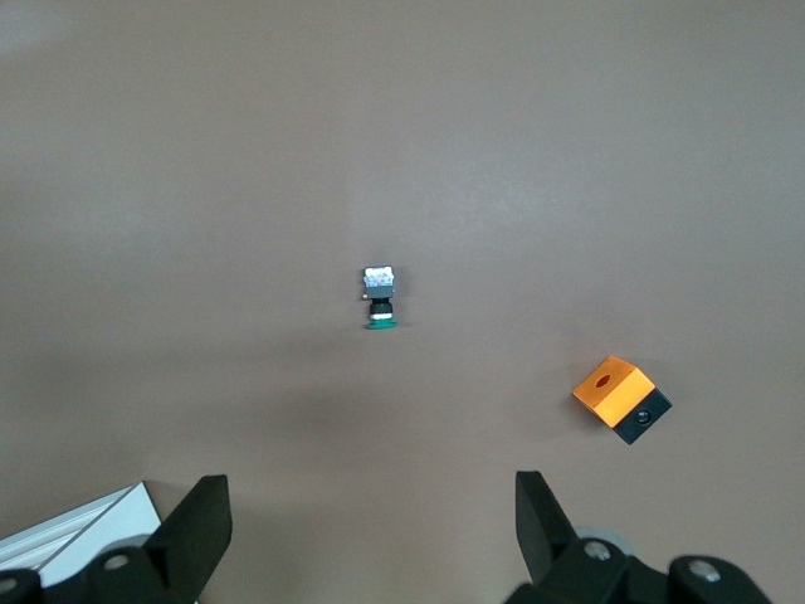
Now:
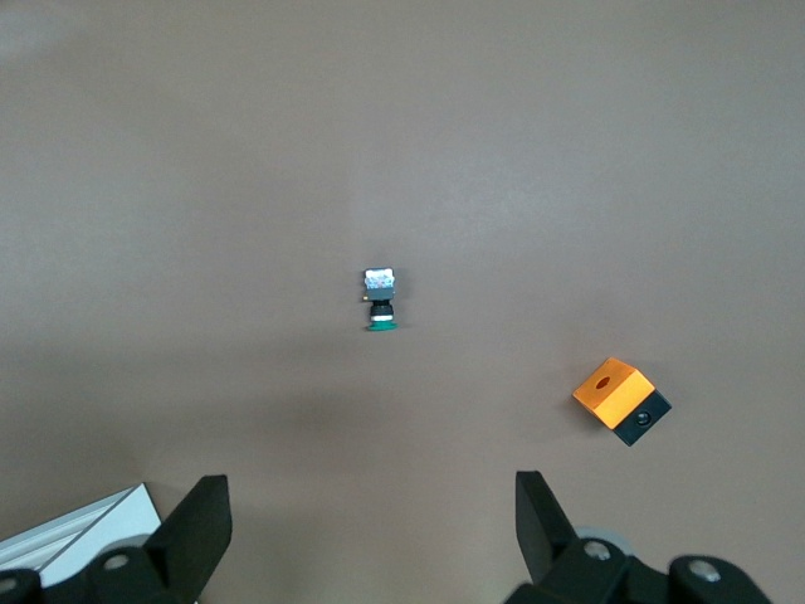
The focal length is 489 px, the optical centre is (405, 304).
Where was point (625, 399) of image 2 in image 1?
[626, 397]
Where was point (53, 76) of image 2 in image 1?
[51, 73]
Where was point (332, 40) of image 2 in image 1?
[331, 38]
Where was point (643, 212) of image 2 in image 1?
[643, 209]
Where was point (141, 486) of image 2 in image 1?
[140, 485]
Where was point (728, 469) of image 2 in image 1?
[729, 468]
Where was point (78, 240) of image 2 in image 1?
[77, 239]
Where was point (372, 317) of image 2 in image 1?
[372, 316]
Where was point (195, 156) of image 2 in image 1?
[194, 154]
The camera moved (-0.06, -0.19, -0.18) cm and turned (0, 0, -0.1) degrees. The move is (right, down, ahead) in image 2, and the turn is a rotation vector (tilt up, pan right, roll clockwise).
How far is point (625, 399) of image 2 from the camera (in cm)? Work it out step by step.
Same point in image 1: (626, 397)
Lens distortion: small
Without the rotation = (626, 397) rotated by (0, 0, 0.1) degrees = (626, 397)
Disparity in y = 397 - 399 = -2 px, too small to triangulate
Depth: about 57.1 cm
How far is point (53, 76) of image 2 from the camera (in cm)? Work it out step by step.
Same point in image 1: (51, 73)
Lens distortion: small
Without the rotation = (51, 73) rotated by (0, 0, 0.1) degrees = (51, 72)
Disparity in y = 72 - 76 = -4 px, too small to triangulate
Depth: about 60.4 cm
